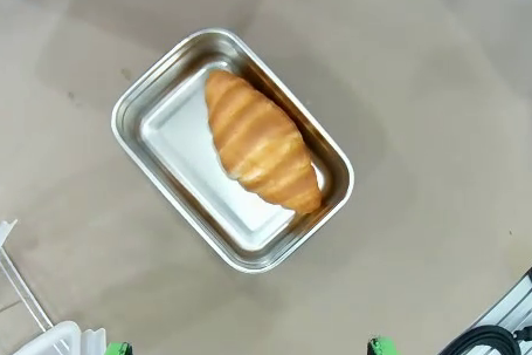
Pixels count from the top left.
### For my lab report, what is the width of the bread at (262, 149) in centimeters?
The true width of the bread at (262, 149) is 6.9cm.

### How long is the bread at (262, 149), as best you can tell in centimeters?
Measured along its longest side, the bread at (262, 149) is about 13.7cm.

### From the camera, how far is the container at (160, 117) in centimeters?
The range from the camera to the container at (160, 117) is 37.7cm.

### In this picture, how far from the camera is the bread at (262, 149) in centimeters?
The depth of the bread at (262, 149) is 33.5cm.

